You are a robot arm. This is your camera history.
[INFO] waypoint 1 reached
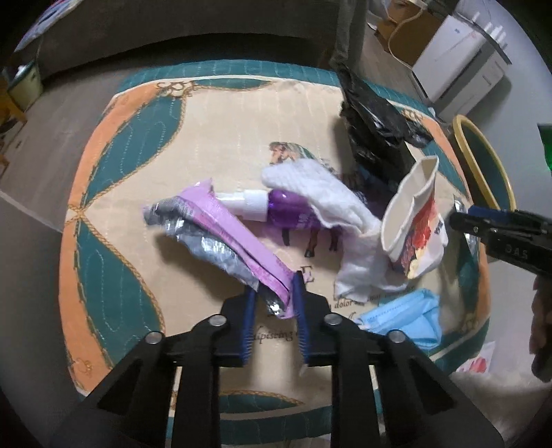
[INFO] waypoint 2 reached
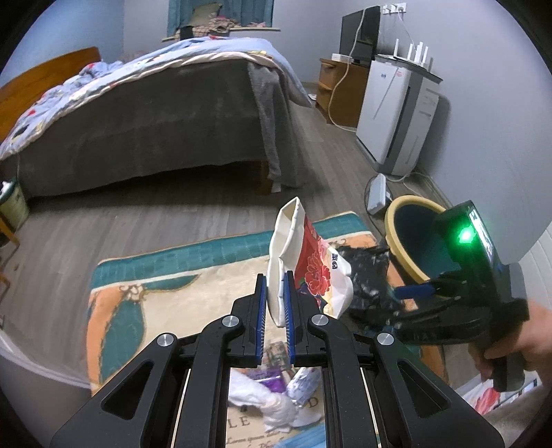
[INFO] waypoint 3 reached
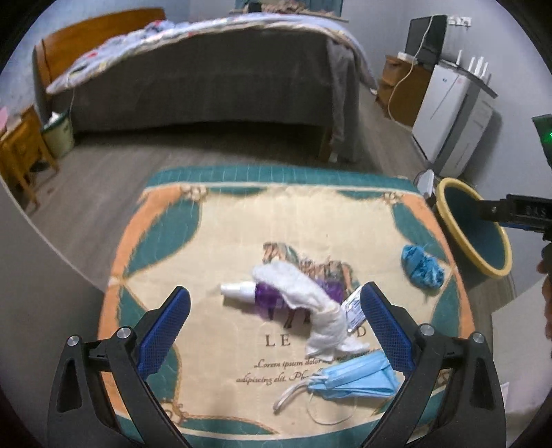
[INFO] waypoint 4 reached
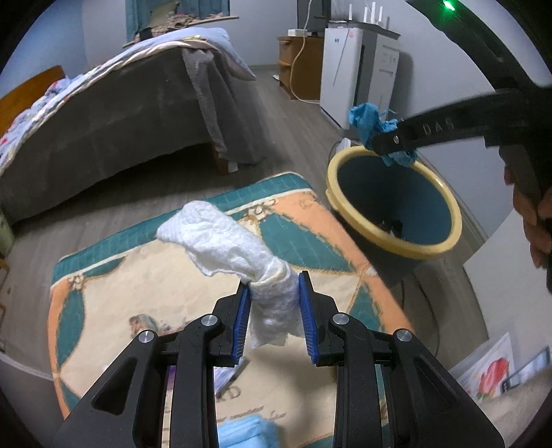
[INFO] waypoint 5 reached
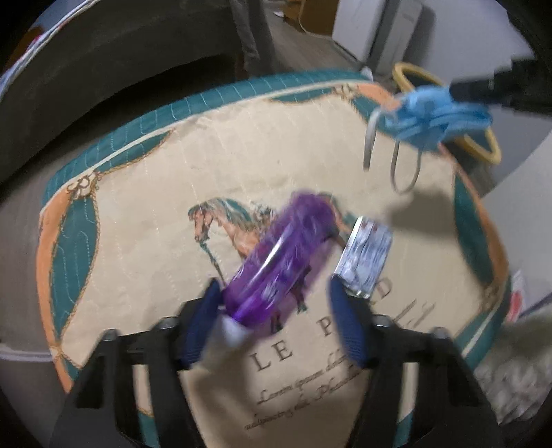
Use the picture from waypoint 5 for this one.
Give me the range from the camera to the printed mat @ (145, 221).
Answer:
0.146 m
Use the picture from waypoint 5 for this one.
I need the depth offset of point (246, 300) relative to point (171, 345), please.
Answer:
0.046 m
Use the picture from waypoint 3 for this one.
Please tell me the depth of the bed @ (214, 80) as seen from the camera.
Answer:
0.597 m
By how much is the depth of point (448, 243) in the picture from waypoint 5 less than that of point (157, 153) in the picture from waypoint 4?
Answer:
0.450 m
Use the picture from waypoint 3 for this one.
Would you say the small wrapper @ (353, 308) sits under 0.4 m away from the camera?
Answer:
yes
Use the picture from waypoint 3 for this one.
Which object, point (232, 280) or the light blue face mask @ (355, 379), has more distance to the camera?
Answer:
point (232, 280)
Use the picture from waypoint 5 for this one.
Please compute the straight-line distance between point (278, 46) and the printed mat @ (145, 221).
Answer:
1.132 m
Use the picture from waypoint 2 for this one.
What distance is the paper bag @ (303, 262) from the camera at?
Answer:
0.150 m
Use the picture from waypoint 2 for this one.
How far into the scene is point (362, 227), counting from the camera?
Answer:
0.373 m
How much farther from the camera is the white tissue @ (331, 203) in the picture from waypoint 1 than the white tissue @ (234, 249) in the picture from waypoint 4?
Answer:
0.024 m
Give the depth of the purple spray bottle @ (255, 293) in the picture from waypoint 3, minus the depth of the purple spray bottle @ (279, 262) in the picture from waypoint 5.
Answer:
0.089 m
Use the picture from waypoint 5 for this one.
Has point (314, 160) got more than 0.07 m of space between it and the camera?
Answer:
yes
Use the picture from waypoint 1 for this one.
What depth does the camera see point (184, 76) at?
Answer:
0.186 m
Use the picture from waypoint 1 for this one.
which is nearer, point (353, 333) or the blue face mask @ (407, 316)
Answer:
point (353, 333)
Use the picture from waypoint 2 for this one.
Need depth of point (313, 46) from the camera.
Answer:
2.066 m
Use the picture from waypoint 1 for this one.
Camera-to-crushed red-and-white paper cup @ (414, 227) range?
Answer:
0.134 m
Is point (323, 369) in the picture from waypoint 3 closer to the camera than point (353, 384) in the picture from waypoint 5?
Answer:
no
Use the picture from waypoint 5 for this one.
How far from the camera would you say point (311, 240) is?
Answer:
0.127 m
